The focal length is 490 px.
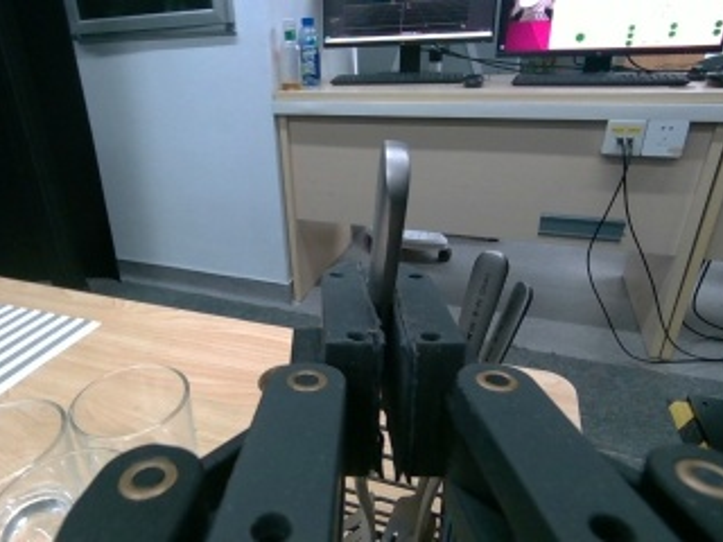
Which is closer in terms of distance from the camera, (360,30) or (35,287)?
(35,287)

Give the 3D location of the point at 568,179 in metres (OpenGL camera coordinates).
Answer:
(0.548, 0.244, -1.347)

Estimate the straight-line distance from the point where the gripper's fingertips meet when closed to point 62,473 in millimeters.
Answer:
245

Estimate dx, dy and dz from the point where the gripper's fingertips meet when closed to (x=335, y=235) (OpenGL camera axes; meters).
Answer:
(-0.115, 0.153, -1.957)

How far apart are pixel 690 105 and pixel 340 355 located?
1404 millimetres

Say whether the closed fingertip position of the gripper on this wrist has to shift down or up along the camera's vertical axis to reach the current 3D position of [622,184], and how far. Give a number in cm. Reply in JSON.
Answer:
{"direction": "up", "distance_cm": 23.0}

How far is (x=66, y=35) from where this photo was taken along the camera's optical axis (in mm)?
1318

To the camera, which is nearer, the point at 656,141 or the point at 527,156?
the point at 656,141

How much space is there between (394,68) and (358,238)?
74.9cm

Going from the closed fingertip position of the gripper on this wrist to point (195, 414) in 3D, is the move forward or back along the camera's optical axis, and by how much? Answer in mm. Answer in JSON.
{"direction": "forward", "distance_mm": 297}

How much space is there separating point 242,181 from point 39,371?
124.3 cm

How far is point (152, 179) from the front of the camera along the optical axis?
68.38 inches

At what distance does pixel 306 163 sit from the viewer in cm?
157.3

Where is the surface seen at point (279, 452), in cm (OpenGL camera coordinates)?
(-1.0, -2.1, -5.6)

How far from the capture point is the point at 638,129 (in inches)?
48.53

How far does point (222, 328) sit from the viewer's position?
0.53m

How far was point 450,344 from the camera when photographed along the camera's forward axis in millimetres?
78

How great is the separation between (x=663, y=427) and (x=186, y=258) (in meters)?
1.60

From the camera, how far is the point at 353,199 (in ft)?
5.19

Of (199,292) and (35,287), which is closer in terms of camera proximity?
(35,287)

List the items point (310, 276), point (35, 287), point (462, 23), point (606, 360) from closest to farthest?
point (35, 287) < point (606, 360) < point (462, 23) < point (310, 276)

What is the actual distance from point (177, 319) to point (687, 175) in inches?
49.90

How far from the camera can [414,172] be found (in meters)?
1.48

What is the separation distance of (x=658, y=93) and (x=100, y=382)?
1.38 metres

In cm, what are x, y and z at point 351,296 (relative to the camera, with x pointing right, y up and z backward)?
(-0.2, -0.5, -9.5)

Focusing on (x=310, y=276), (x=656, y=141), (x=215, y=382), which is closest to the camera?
(x=215, y=382)

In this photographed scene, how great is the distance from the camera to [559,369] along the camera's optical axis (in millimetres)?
1437
